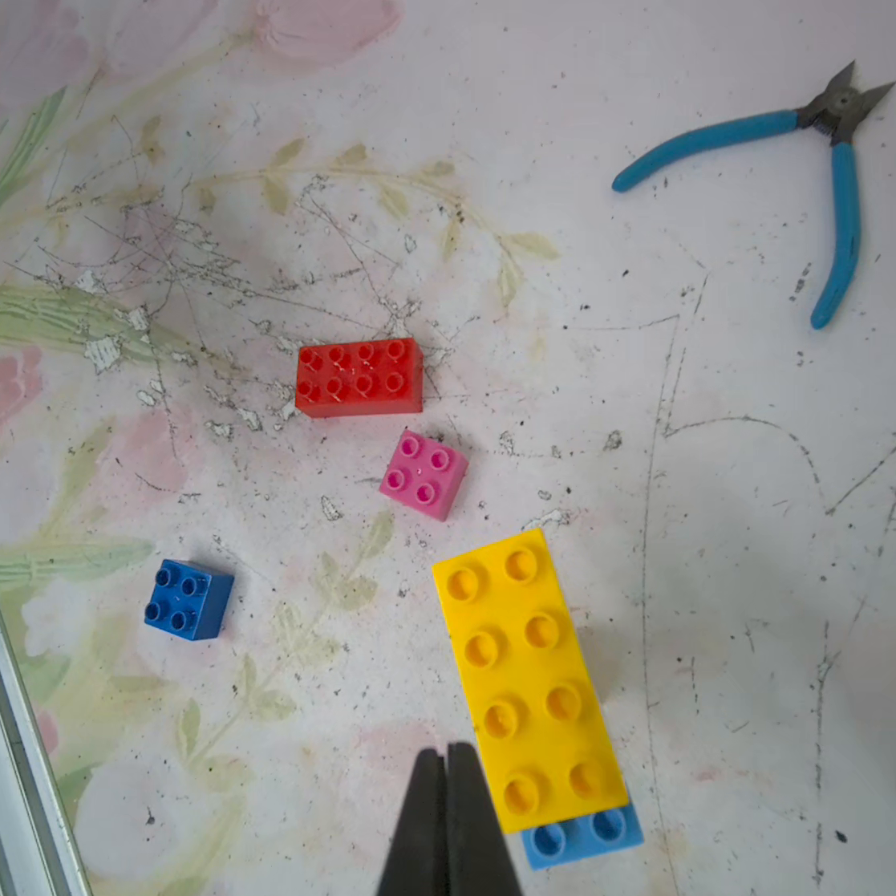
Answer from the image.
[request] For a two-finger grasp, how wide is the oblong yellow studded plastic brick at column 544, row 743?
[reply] I'd put it at 3.1 centimetres.
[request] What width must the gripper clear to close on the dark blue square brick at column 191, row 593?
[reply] About 3.7 centimetres, judging by the image.
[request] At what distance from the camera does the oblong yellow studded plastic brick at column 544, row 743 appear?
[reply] 13.2 centimetres or so.
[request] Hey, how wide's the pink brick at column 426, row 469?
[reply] Best guess: 3.5 centimetres.
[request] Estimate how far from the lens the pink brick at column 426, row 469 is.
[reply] That's 25.6 centimetres.
